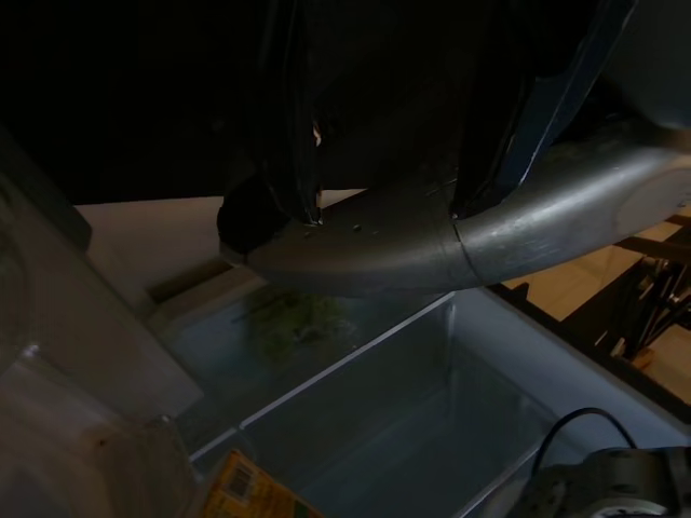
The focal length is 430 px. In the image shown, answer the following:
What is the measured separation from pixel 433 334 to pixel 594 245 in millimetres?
408

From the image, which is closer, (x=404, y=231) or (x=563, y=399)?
(x=404, y=231)

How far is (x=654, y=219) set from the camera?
257 mm

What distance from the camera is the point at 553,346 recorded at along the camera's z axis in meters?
0.515

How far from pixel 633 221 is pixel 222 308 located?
0.525 meters

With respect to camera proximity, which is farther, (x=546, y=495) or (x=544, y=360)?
(x=544, y=360)

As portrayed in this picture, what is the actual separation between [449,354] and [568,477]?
42.6 cm

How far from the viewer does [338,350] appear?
1.948ft

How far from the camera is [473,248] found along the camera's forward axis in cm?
26.5

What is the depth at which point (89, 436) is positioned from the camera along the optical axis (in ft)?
1.129

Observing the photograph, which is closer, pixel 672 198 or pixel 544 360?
pixel 672 198

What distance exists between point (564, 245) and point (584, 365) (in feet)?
0.956

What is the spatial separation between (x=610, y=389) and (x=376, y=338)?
282mm

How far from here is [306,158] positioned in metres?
0.090

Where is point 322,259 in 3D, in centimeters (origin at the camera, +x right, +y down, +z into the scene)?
(-1.7, -0.5, 30.9)

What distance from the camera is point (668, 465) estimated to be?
0.243 m

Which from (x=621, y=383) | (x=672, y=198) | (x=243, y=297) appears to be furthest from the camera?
(x=243, y=297)

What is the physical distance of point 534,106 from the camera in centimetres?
7.0

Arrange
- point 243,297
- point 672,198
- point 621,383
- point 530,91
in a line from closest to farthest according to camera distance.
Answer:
point 530,91 < point 672,198 < point 621,383 < point 243,297

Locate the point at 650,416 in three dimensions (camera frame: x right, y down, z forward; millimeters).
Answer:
(315, 155, 438)

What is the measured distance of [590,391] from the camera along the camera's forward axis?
1.606 ft

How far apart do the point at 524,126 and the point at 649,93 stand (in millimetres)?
190

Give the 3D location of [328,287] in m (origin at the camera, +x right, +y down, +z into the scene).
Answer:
(-0.013, 0.016, 0.319)
